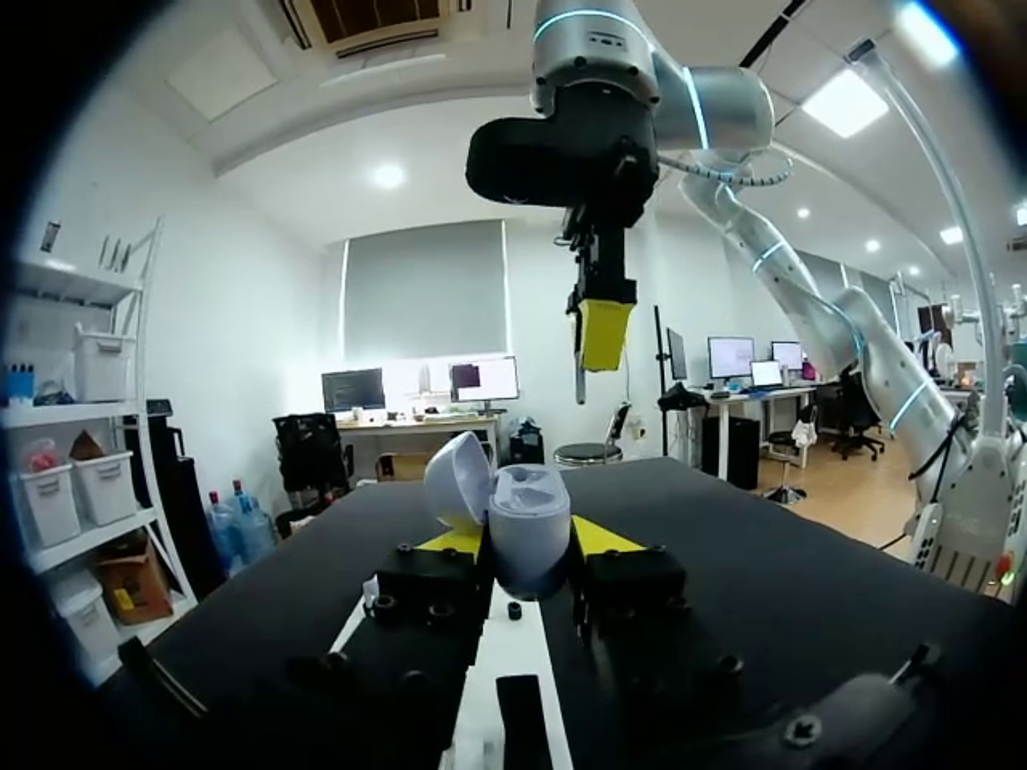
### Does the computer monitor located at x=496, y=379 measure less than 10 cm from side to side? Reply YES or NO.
NO

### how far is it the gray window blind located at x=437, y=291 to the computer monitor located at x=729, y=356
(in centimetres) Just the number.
257.8

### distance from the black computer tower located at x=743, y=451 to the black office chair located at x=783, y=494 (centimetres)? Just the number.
45.5

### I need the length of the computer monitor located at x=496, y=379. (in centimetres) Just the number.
51.7

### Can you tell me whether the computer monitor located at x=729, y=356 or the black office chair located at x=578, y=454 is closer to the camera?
black office chair

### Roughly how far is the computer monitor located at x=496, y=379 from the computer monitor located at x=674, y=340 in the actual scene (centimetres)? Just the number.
139.6

